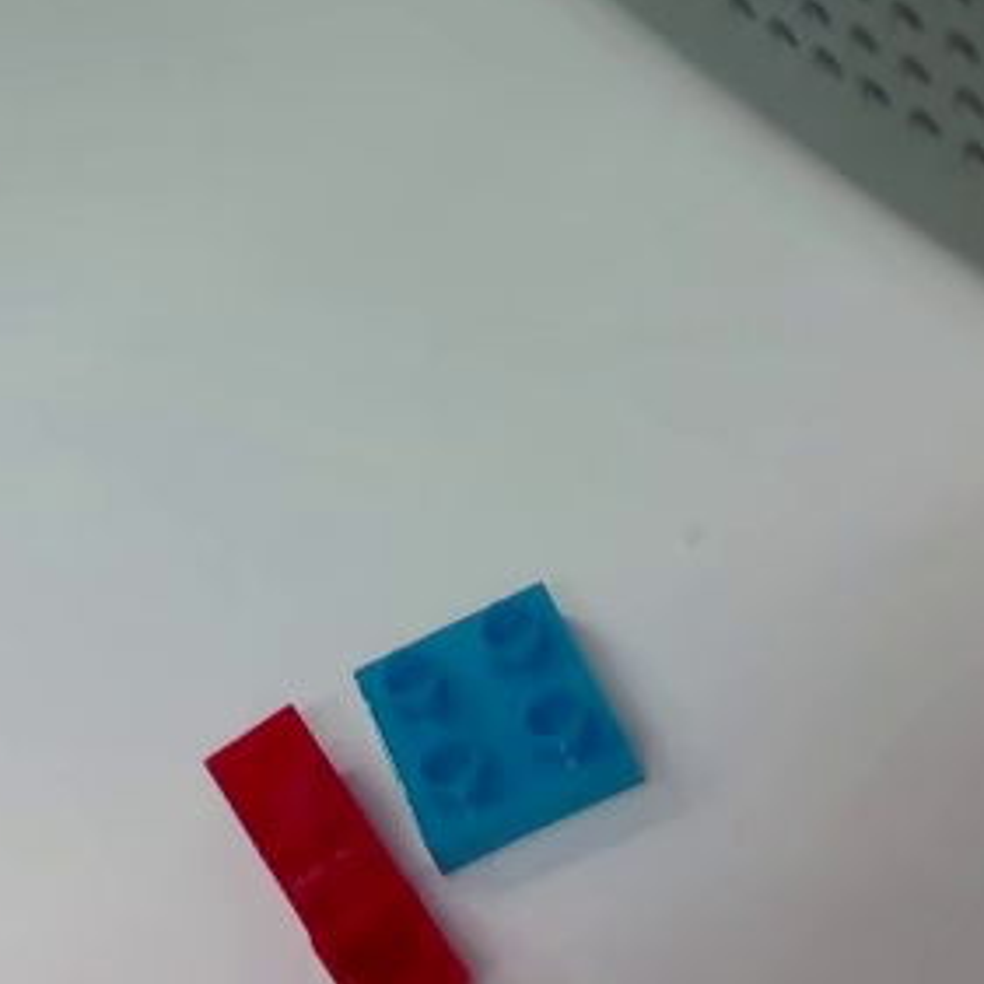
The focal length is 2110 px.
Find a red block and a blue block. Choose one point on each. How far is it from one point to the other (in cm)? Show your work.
Red block: at (341, 919), depth ≈ 28.9 cm
Blue block: at (502, 723), depth ≈ 30.0 cm
Gap in the image plane ≈ 3.4 cm
Depth gap = 30.0 − 28.9 = 1.1 cm
Total distance = √(gap in the image plane² + depth gap²) = √(3.4² + 1.1²) = 3.6 cm
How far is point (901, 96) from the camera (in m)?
0.31
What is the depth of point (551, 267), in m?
0.37
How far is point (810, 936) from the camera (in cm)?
27.3
